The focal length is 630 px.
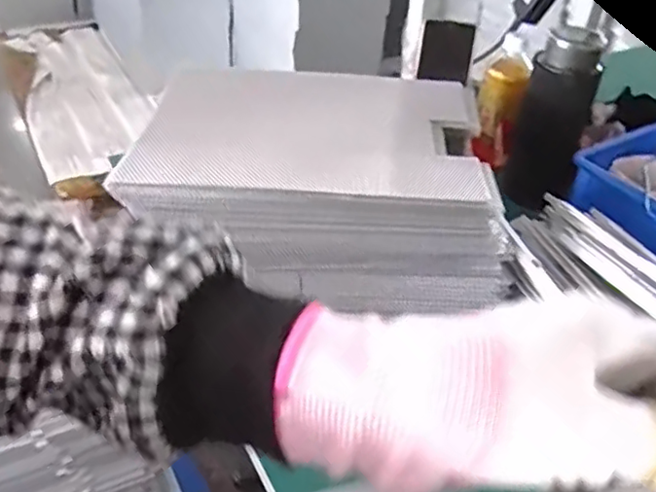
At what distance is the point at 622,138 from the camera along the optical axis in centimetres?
83.2

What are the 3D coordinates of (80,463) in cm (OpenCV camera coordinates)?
(-26.3, 23.1, 67.0)

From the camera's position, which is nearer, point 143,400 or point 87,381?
point 143,400

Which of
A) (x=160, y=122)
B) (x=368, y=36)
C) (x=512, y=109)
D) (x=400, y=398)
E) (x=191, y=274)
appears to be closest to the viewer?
(x=400, y=398)

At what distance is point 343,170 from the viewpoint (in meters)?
0.770

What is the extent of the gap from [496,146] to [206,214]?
47.5 cm

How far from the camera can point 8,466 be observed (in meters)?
0.615

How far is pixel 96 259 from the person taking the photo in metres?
0.210

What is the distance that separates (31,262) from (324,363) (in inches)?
4.24

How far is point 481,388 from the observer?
0.609ft

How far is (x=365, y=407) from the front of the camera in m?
0.188

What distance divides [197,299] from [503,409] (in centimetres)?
10.2

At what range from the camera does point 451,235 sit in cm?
57.9

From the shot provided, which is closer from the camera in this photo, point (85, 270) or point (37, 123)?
point (85, 270)

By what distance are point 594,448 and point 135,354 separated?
142 mm

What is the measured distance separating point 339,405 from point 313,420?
1.1 centimetres

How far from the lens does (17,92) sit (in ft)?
7.668

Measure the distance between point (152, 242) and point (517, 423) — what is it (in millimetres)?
135

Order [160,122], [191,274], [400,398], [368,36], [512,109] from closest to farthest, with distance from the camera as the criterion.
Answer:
[400,398], [191,274], [160,122], [512,109], [368,36]

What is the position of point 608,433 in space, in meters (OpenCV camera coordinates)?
(0.085, 0.056, 0.190)

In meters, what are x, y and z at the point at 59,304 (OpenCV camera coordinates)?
(-0.087, 0.019, 0.206)

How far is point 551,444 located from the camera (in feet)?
0.617

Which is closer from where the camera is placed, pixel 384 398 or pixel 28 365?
pixel 384 398
